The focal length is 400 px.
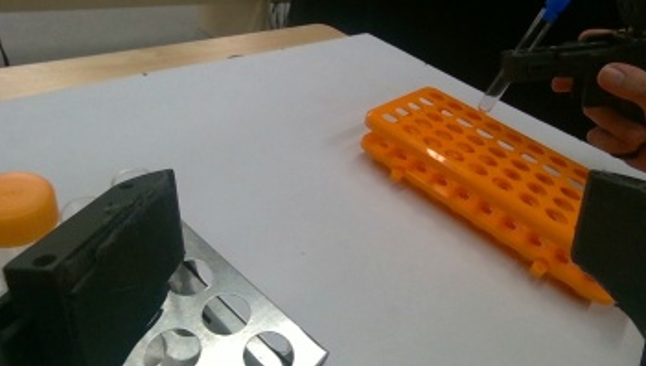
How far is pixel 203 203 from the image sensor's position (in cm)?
30.5

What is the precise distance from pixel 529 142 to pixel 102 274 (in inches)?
15.63

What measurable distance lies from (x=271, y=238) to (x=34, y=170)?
0.182 metres

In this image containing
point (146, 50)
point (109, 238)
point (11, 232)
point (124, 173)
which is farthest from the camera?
point (146, 50)

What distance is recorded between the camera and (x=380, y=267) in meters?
0.291

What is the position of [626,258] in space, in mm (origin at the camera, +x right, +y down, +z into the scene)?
(58, 14, 74)

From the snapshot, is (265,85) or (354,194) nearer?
(354,194)

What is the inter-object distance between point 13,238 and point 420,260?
0.253 meters

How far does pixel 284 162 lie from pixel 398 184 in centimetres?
10.7

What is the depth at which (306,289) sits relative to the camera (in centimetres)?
26.4

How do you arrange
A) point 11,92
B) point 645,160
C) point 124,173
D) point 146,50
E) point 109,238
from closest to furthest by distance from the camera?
point 109,238
point 124,173
point 645,160
point 11,92
point 146,50

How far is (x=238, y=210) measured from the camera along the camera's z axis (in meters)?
0.307

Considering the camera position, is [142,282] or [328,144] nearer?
[142,282]

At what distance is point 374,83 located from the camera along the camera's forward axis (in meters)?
0.532

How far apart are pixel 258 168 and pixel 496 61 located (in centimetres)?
100.8

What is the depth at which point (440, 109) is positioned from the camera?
0.404m

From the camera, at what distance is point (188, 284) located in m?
0.166

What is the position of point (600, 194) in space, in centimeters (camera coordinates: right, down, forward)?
(5.7, 0.2, 8.0)

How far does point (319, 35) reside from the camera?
0.688m

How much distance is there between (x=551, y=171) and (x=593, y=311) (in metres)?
0.122

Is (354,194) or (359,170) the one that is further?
(359,170)

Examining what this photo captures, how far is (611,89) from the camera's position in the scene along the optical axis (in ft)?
1.006

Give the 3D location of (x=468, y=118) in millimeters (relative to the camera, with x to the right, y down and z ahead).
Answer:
(146, -65, 396)
